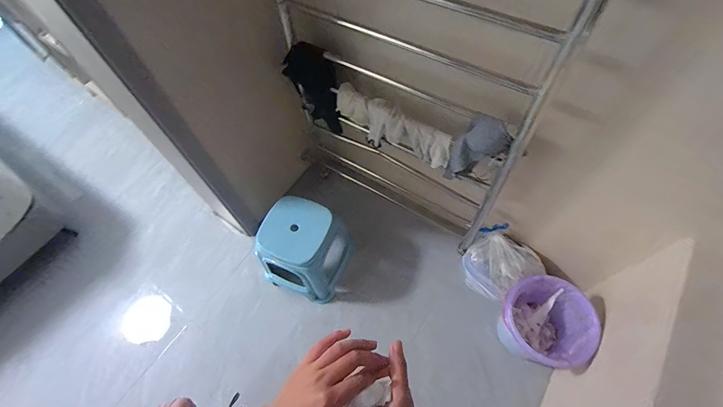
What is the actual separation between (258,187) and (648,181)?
1.408 metres

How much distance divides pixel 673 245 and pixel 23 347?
89.36 inches

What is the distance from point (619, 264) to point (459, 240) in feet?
1.737

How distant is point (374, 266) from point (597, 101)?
994 millimetres

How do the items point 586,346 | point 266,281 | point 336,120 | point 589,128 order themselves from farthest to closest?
1. point 266,281
2. point 336,120
3. point 586,346
4. point 589,128

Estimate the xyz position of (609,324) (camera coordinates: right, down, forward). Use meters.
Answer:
(0.726, 0.353, 1.000)

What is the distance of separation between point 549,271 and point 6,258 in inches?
83.65

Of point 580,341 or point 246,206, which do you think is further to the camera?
point 246,206

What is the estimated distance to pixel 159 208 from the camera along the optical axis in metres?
1.690

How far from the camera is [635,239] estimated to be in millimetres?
1048

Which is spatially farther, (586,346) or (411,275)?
(411,275)

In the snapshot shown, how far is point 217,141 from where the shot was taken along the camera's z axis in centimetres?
139.8

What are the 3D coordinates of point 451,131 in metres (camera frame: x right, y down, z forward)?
(0.285, -0.229, 1.083)

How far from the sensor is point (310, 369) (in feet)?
1.186

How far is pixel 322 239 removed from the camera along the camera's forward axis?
47.26 inches

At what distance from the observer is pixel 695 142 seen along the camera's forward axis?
0.809 metres

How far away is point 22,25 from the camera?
5.451 ft

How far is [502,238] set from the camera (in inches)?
50.60

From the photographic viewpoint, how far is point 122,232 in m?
1.572

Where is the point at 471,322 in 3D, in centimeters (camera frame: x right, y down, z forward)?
(42.3, 45.7, 131.2)

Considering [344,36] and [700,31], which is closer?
[700,31]

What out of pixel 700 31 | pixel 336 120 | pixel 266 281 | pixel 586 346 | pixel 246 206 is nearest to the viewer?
pixel 700 31

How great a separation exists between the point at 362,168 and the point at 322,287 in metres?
0.559
